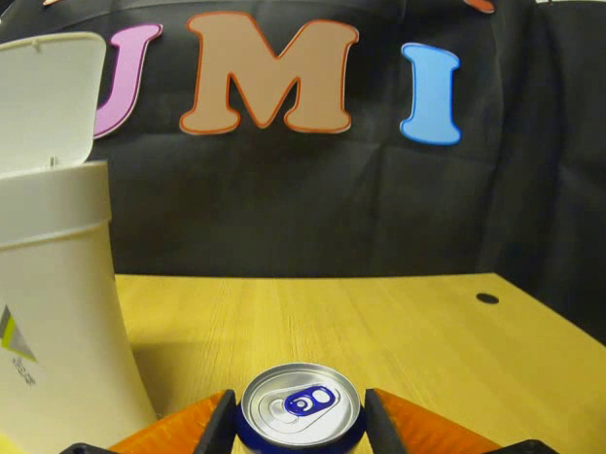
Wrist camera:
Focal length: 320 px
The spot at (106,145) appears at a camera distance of 509 millimetres.
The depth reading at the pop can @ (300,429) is 99 millimetres.
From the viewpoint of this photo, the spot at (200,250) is 604 millimetres away.
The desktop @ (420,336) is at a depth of 417 millimetres.
